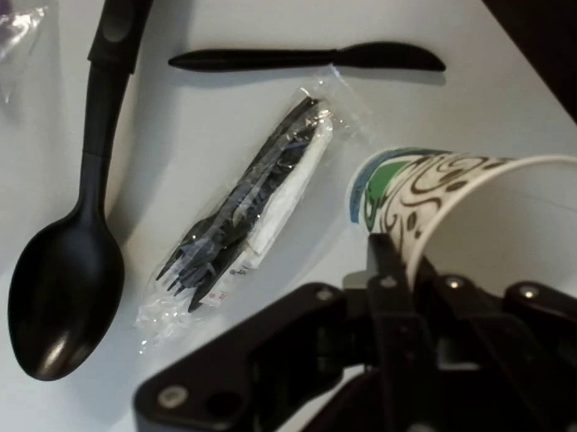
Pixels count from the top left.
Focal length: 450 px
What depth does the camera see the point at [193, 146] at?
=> Around 28.2cm
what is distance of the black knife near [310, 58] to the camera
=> Around 26.4cm
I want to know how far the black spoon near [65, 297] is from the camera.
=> Around 27.9cm
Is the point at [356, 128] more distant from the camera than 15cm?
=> Yep
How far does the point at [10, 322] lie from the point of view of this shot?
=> Around 27.7cm
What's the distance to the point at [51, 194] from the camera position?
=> Around 28.9cm
